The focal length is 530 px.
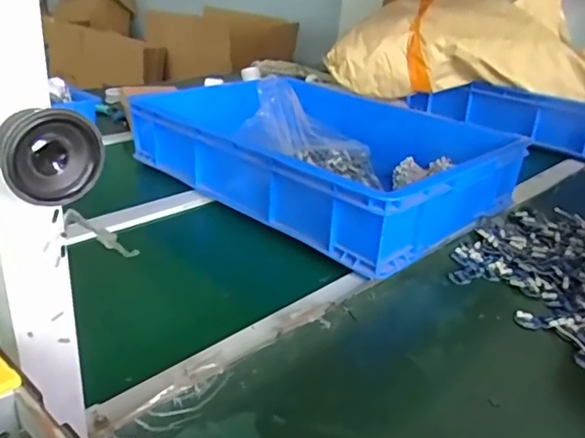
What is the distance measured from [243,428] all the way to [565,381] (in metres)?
0.340

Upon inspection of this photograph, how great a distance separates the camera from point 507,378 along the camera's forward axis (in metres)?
0.543

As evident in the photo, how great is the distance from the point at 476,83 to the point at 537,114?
16.3 cm

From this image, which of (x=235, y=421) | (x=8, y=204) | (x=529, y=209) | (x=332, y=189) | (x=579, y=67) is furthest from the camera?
(x=579, y=67)

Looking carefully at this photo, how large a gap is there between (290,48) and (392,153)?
1676 mm

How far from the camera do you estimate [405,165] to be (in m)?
0.948

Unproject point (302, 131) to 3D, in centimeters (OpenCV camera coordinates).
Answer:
(1.8, -15.4, 94.1)

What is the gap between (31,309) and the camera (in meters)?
0.347

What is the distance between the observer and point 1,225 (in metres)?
0.315

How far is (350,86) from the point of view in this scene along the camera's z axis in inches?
51.69

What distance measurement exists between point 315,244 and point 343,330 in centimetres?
17.4

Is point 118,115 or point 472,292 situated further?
point 118,115

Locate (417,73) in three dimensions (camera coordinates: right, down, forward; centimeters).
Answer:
(29.7, -34.6, 127.0)

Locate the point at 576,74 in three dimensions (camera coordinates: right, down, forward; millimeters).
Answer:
(665, -338, 1250)

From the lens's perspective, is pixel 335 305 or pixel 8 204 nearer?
pixel 8 204

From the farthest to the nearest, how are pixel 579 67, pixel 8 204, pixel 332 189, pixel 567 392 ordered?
pixel 579 67 → pixel 332 189 → pixel 567 392 → pixel 8 204

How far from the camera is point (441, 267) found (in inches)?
28.66

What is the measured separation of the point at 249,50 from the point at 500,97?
55.18 inches

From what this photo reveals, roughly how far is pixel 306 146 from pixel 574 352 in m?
0.515

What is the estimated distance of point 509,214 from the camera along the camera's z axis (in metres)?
0.888

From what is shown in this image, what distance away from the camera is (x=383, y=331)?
23.61 inches

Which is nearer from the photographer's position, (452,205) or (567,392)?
(567,392)

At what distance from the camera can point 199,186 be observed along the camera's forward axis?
0.888m
